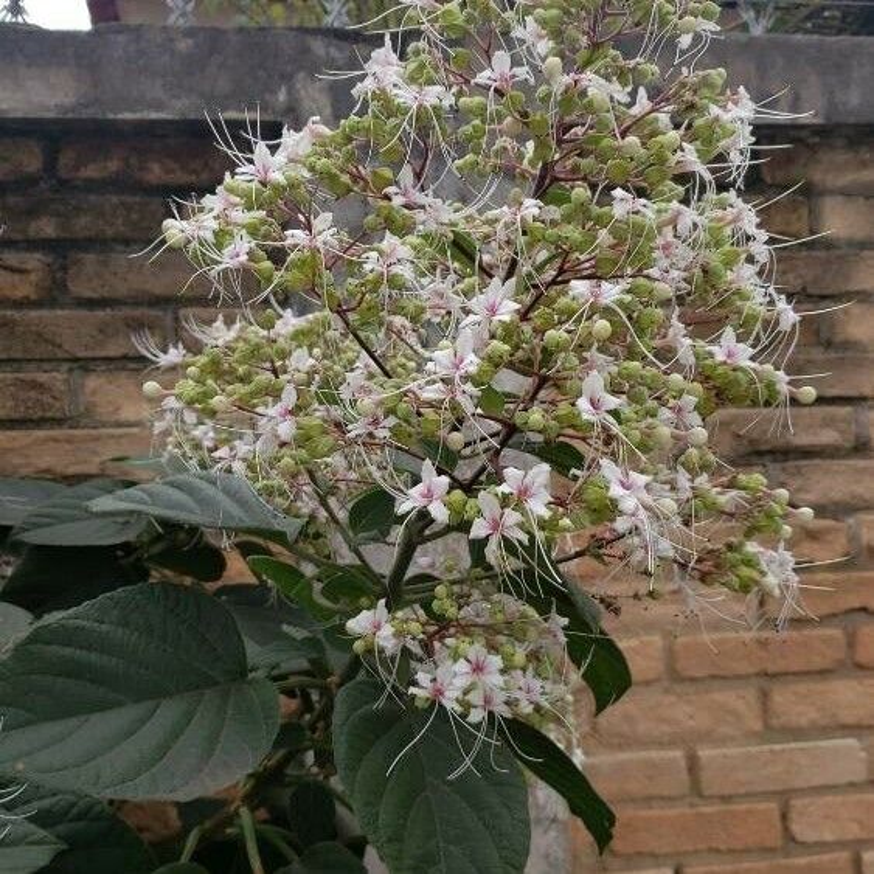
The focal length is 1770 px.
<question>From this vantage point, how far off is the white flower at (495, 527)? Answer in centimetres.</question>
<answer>120.1cm.</answer>
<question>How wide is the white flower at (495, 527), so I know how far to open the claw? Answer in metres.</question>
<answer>0.036m.</answer>
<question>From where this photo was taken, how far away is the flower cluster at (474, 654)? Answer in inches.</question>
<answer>50.4in.</answer>
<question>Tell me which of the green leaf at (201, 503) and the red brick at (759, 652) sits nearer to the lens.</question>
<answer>The green leaf.</answer>
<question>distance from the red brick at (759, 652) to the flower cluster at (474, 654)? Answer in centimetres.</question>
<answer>94.5cm.</answer>
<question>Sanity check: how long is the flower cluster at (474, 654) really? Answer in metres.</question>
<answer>0.172m.</answer>
